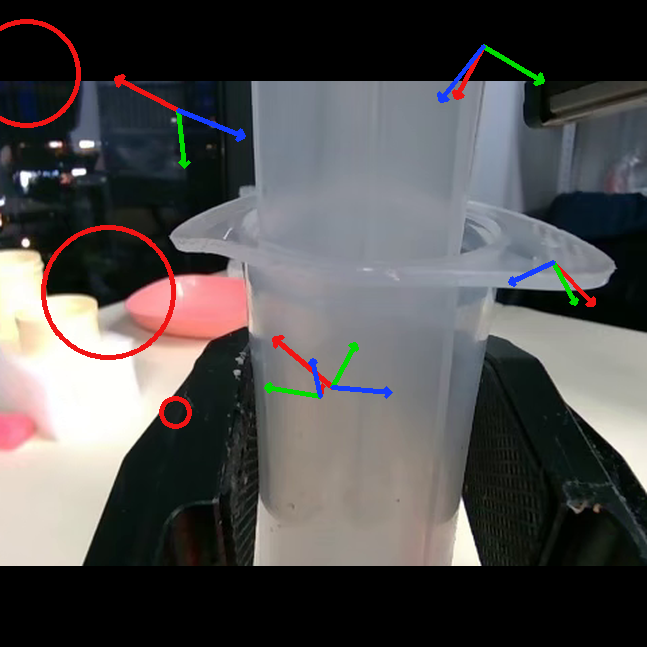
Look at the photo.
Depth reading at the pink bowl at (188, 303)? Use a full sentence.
From the viewpoint of this photo, the pink bowl at (188, 303) is 656 mm away.

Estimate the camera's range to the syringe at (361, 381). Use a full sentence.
Relative to the camera, the syringe at (361, 381) sits at a depth of 73 mm.

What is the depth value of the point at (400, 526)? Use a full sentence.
The distance from the camera to the point at (400, 526) is 84 mm.

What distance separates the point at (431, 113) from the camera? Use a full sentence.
The point at (431, 113) is at a depth of 64 mm.

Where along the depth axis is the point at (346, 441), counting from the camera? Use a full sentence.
The point at (346, 441) lies at roughly 77 mm from the camera.

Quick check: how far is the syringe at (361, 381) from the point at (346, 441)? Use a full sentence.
The distance of the syringe at (361, 381) from the point at (346, 441) is about 10 mm.

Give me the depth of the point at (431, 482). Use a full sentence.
The estimated depth of the point at (431, 482) from the camera is 81 mm.

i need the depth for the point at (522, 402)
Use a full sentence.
The distance between the lens and the point at (522, 402) is 71 mm.

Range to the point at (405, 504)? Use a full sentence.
From the viewpoint of this photo, the point at (405, 504) is 82 mm away.

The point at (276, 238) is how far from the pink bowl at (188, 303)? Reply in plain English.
Straight-line distance, the pink bowl at (188, 303) to the point at (276, 238): 605 mm.

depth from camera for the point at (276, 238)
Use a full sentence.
The photo places the point at (276, 238) at a depth of 73 mm.

